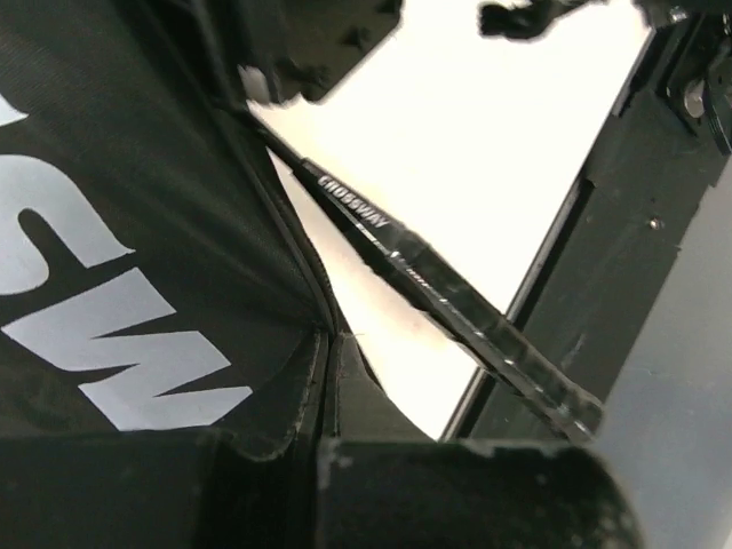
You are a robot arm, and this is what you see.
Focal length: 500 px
Question: depth from camera for point (x=729, y=135)
(a) 43.4 cm
(b) 62.9 cm
Answer: a

Question: what is distance of point (x=25, y=49) to the camera
(a) 40.5 cm
(b) 85.5 cm
(c) 180.6 cm
(d) 19.2 cm
Answer: d

Question: distance point (x=320, y=248) and point (x=487, y=188)
(a) 12.7 cm
(b) 6.5 cm
(c) 25.0 cm
(d) 3.3 cm
Answer: a

Question: How far away from the viewer does point (x=320, y=248) sit?
(a) 105.3 cm
(b) 28.9 cm
(c) 55.2 cm
(d) 15.2 cm
Answer: b

